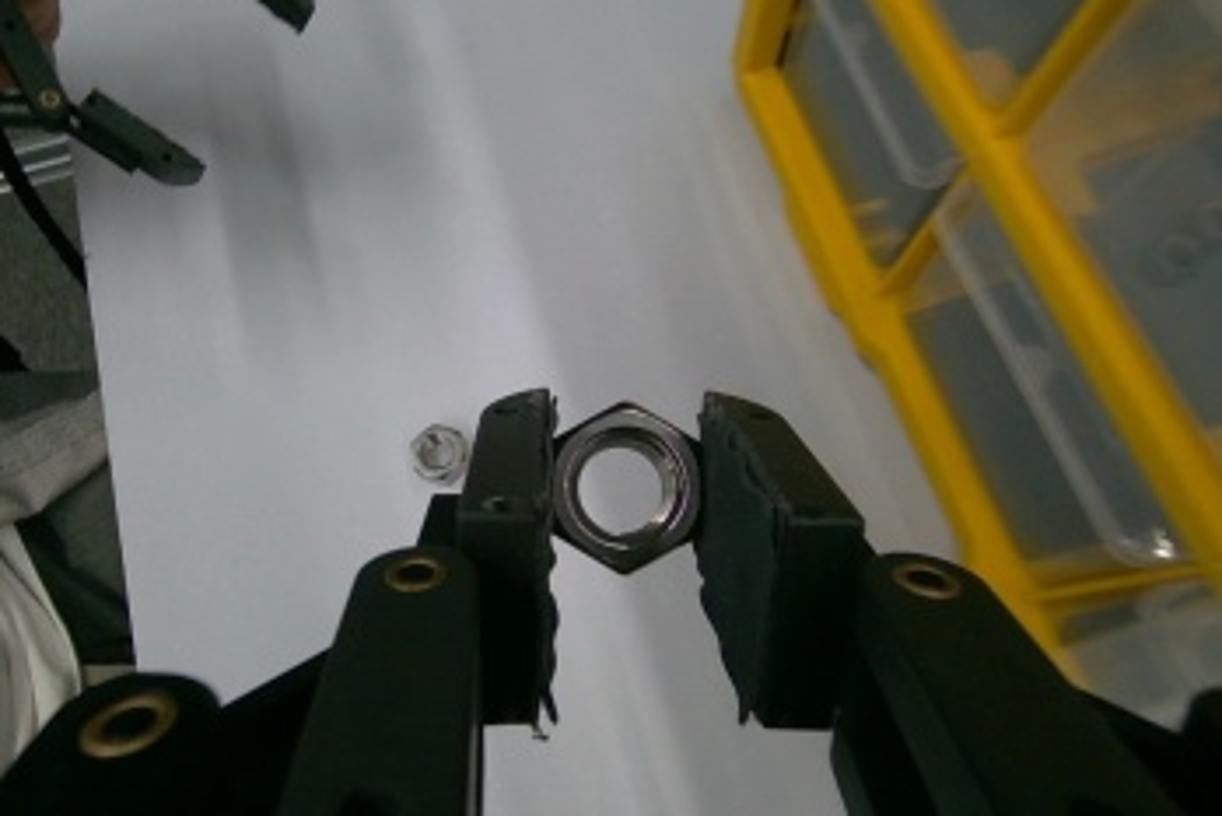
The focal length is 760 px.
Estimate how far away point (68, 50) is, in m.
0.402
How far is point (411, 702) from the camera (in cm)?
5.3
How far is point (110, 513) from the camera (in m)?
0.395
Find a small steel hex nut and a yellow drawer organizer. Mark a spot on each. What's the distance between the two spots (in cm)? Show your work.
Small steel hex nut: pixel (625, 429), depth ≈ 9.5 cm
Yellow drawer organizer: pixel (1027, 124), depth ≈ 20.3 cm
Offset in the image plane ≈ 14.3 cm
Depth offset = 20.3 − 9.5 = 10.8 cm
Distance = √(offset in the image plane² + depth offset²) = √(14.3² + 10.8²) = 17.9 cm
